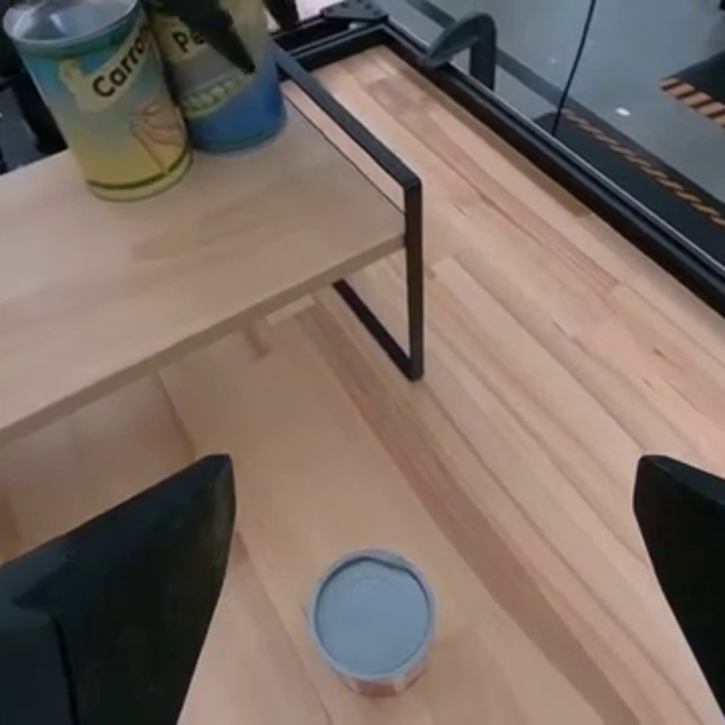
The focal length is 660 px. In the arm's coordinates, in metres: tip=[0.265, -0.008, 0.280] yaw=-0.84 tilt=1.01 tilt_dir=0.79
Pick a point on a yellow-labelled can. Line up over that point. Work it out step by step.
Yellow-labelled can: at (109, 97)
Going straight down, the gripper lands: below the picture
Error right in the picture ≈ -0.164 m
Error up in the picture ≈ 0.269 m
Picture right, in the arm's axes = (cos(yaw), sin(yaw)) = (cos(-0.84), sin(-0.84)) = (0.667, -0.745)
Picture up, in the arm's axes = (-sin(yaw), cos(yaw)) = (0.745, 0.667)
Move = error right * picture right + error up * picture up = -0.164 * (0.667, -0.745) + 0.269 * (0.745, 0.667) = (0.091, 0.302) m
Target = tip + move = (0.265, -0.008) + (0.091, 0.302) = (0.356, 0.294) m
Length of the move = sqrt(0.091^2 + 0.302^2) = 0.315 m
Lined up to begin with (within 0.02 m)? 0.315 >= 0.02, so no
